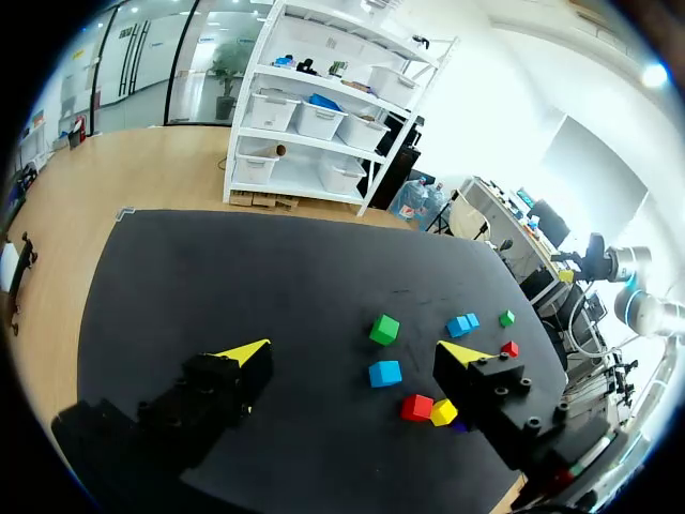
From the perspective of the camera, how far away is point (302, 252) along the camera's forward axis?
37.8 centimetres

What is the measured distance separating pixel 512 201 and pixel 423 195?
1388mm

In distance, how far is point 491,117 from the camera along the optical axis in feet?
6.449

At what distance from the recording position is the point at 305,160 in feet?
5.955

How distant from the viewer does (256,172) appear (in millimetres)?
1320

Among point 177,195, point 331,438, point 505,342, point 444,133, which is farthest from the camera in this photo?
point 444,133

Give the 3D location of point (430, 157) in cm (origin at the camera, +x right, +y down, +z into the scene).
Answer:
(88.0, -117.2, 224.7)

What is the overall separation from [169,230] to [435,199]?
2185 millimetres

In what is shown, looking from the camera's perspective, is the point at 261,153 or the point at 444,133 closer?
the point at 261,153

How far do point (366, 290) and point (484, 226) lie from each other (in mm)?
1436

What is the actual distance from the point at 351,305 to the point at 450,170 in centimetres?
267.4

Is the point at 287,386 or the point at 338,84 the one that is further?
the point at 338,84

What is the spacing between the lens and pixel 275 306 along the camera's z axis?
0.290 meters

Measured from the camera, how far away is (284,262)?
346 millimetres

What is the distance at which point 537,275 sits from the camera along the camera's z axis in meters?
1.912

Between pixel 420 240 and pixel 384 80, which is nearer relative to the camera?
pixel 420 240

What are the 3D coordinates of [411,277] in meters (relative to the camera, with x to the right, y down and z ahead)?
(0.121, 0.033, 0.456)

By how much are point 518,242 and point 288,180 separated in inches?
115.80

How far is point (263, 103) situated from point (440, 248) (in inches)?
47.47

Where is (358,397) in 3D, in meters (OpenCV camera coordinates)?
(0.007, 0.172, 0.249)

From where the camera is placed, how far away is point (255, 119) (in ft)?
3.418

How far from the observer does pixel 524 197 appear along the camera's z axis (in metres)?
2.420

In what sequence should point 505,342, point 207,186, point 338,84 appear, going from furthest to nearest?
1. point 207,186
2. point 338,84
3. point 505,342
